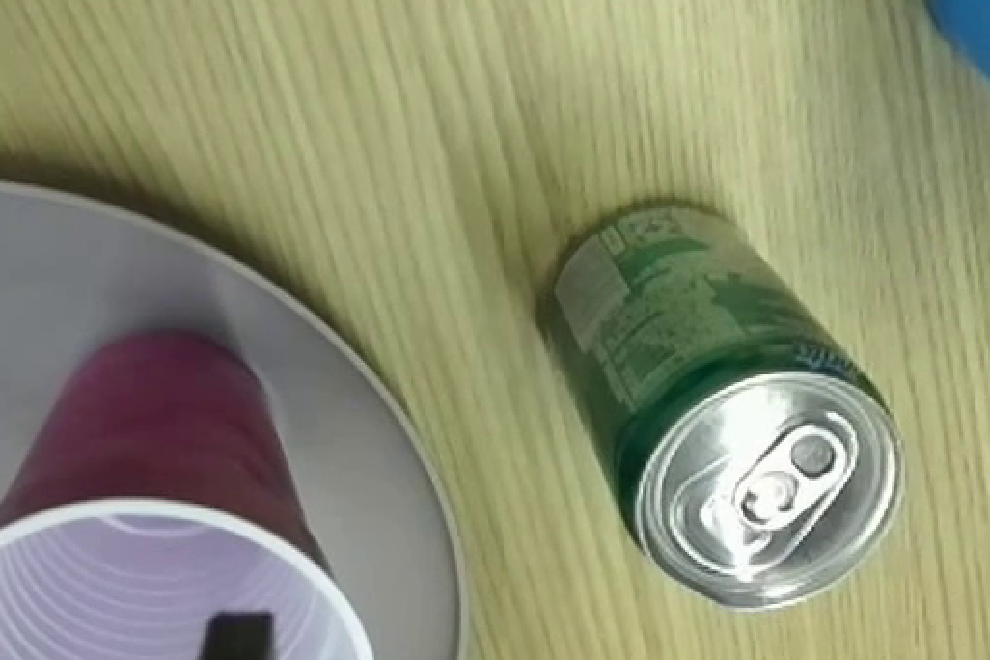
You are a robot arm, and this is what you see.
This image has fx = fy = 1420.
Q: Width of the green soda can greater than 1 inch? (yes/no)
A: Yes.
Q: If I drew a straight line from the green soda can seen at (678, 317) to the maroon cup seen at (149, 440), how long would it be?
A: 4.4 inches.
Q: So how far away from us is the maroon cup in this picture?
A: 11.4 inches.
